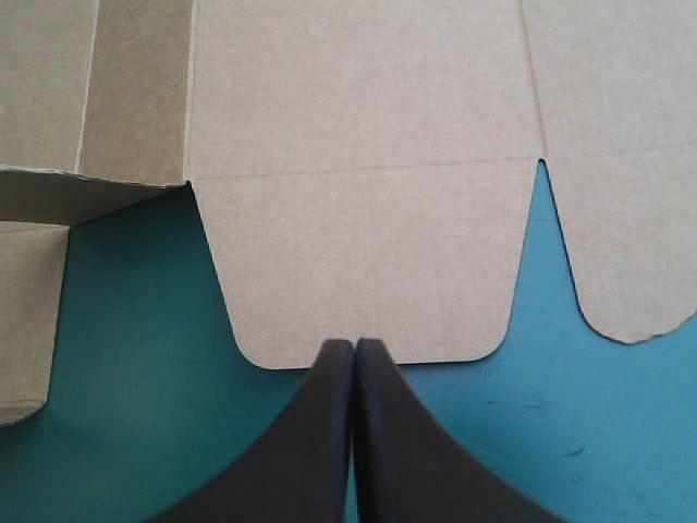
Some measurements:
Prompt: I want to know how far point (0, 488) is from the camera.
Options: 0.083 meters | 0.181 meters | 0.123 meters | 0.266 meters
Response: 0.266 meters

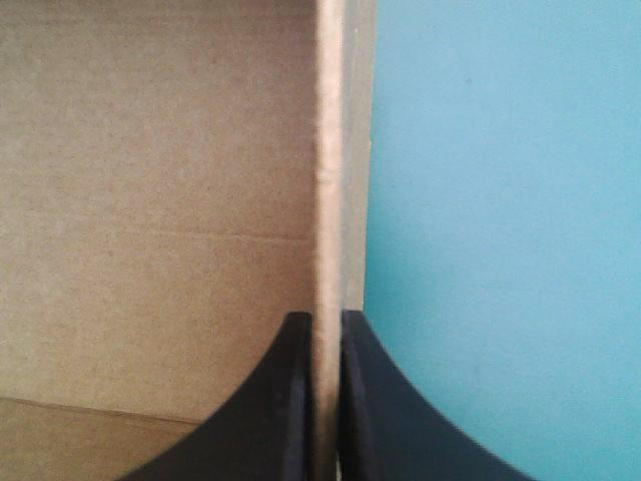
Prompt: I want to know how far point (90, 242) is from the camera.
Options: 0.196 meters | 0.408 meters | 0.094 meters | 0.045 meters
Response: 0.196 meters

